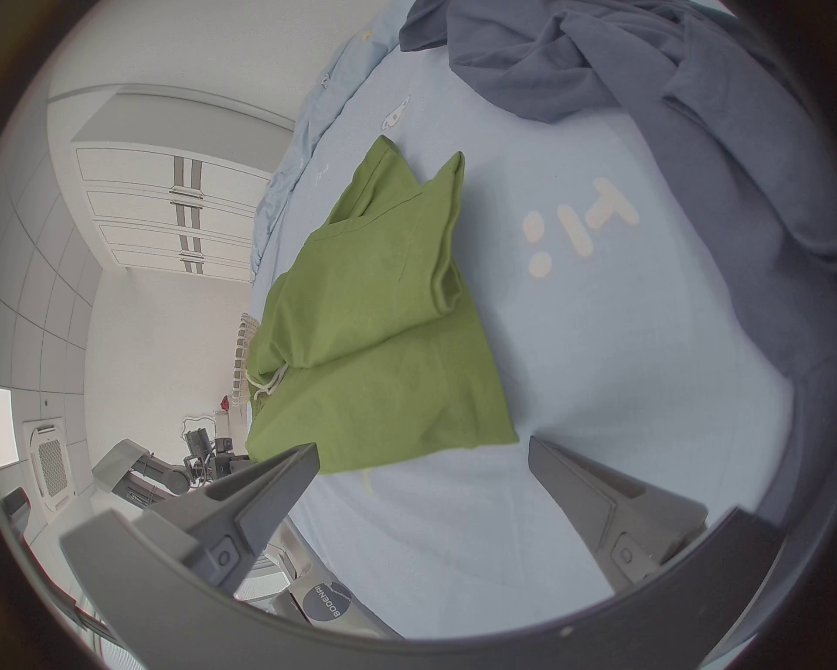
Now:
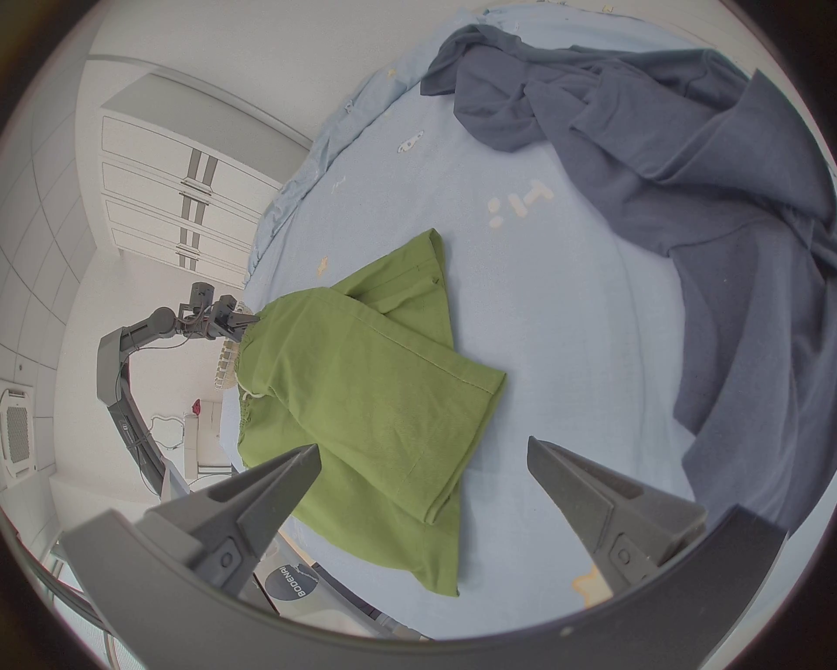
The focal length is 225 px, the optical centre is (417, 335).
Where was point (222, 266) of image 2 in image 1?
[229, 265]
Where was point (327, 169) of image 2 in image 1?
[311, 155]
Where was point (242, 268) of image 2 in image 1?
[248, 264]
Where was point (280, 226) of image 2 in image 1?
[274, 222]
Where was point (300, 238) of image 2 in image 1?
[291, 240]
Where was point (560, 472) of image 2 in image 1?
on the gripper
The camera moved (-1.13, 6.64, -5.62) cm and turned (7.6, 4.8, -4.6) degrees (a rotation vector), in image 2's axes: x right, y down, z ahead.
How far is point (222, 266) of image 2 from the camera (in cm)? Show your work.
Same point in image 1: (229, 265)
Lens distortion: too large to triangulate
Depth by eye ≈ 170.4 cm
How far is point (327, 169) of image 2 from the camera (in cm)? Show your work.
Same point in image 1: (311, 155)
Lens distortion: too large to triangulate
Depth by eye ≈ 56.8 cm
